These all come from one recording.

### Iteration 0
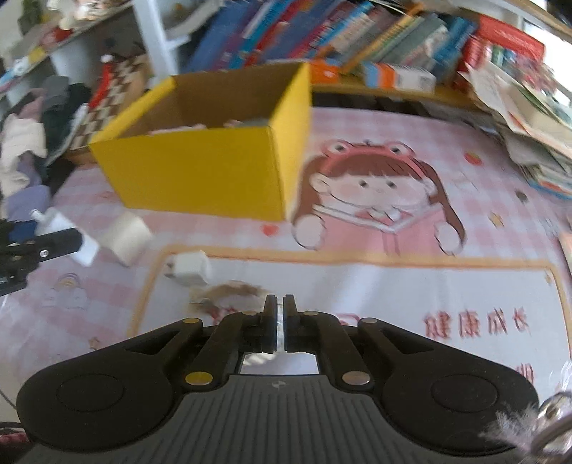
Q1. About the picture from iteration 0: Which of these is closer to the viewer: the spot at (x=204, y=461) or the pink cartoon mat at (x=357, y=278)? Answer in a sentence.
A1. The spot at (x=204, y=461) is closer to the camera.

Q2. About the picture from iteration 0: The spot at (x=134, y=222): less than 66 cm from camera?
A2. Yes


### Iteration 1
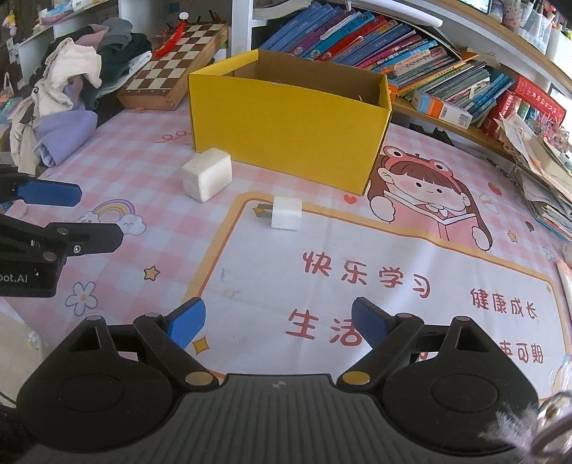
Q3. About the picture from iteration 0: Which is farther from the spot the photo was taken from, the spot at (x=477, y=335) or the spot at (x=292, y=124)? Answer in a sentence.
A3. The spot at (x=292, y=124) is more distant.


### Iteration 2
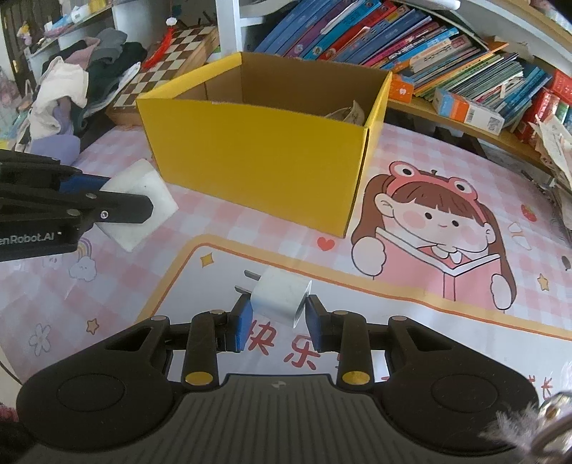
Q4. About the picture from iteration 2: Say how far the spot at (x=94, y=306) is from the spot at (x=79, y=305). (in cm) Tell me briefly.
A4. Estimated: 2.3 cm.


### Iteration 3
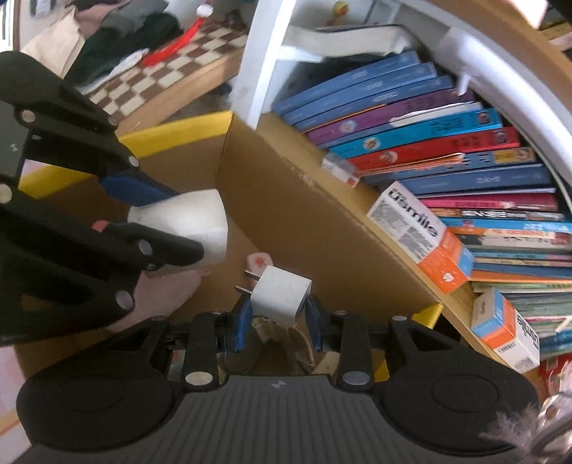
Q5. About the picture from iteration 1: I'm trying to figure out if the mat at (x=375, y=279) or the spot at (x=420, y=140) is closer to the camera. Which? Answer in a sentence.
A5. The mat at (x=375, y=279) sits closer.

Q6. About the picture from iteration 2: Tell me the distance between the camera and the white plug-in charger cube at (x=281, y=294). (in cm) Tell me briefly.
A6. Around 13.6 cm.

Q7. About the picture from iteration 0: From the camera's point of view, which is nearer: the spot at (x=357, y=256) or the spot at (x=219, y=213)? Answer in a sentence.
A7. The spot at (x=357, y=256) is closer.

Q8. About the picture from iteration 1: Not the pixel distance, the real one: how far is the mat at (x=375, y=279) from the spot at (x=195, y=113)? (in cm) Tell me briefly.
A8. Around 29.1 cm.

